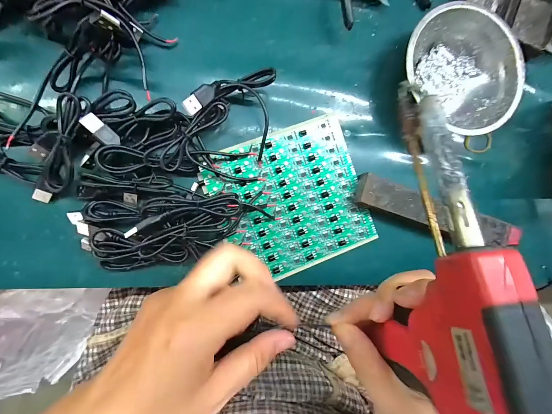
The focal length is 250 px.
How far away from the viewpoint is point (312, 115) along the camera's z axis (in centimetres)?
26.4

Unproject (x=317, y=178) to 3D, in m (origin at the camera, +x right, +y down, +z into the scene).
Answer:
(0.043, -0.029, 0.264)

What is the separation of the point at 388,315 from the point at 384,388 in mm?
43

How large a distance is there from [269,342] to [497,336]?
0.379 ft

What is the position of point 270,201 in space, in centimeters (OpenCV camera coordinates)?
(-0.6, -0.6, 25.7)

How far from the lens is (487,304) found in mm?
104

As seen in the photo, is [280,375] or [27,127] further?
[280,375]

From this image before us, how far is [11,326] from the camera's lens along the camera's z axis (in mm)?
474

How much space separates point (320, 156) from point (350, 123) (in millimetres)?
49

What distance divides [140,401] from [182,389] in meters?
0.020

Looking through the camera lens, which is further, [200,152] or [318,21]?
[318,21]

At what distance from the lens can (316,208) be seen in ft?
0.868

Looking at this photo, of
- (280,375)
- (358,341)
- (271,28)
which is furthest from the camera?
(280,375)

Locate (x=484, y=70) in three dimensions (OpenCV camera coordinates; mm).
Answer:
(230, -151, 279)

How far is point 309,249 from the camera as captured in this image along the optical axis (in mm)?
264

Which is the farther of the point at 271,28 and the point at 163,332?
the point at 271,28

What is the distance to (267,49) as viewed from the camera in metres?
0.257

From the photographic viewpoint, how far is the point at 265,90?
25.5cm

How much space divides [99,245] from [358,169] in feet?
0.848

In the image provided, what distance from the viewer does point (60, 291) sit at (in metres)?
0.470

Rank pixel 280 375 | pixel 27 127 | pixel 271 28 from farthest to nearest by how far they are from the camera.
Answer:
1. pixel 280 375
2. pixel 271 28
3. pixel 27 127

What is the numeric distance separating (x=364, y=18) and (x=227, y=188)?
23.6cm

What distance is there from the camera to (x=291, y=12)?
0.260 metres
